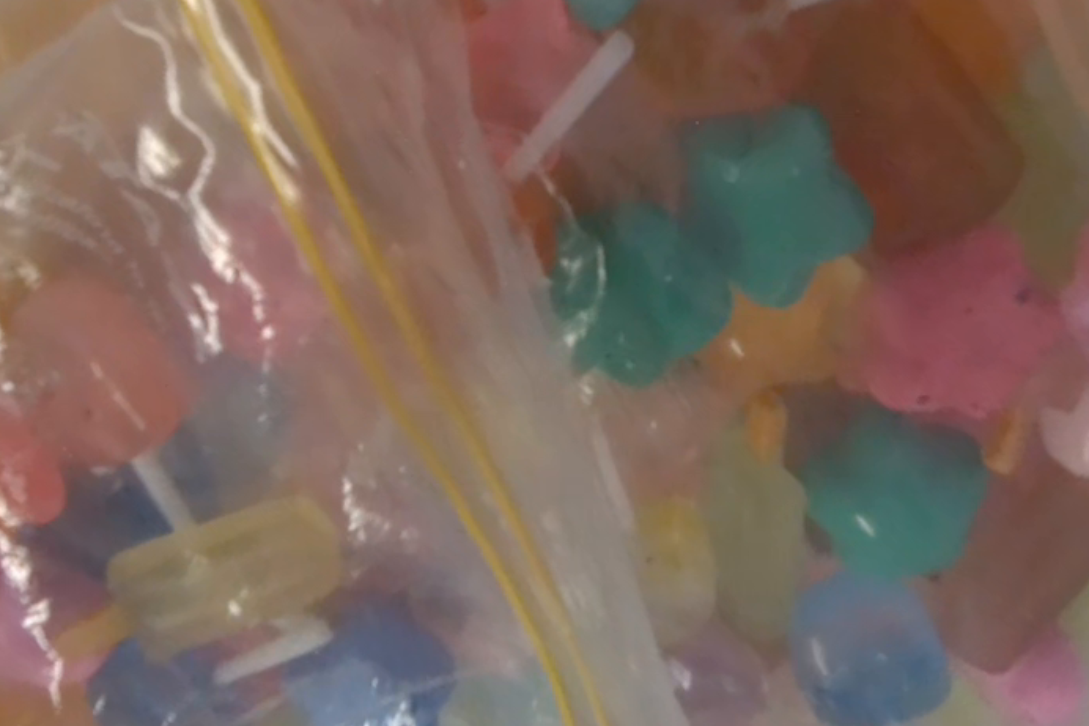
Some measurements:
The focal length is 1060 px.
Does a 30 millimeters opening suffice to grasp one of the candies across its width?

Yes

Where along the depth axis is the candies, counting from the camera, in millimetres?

128 millimeters

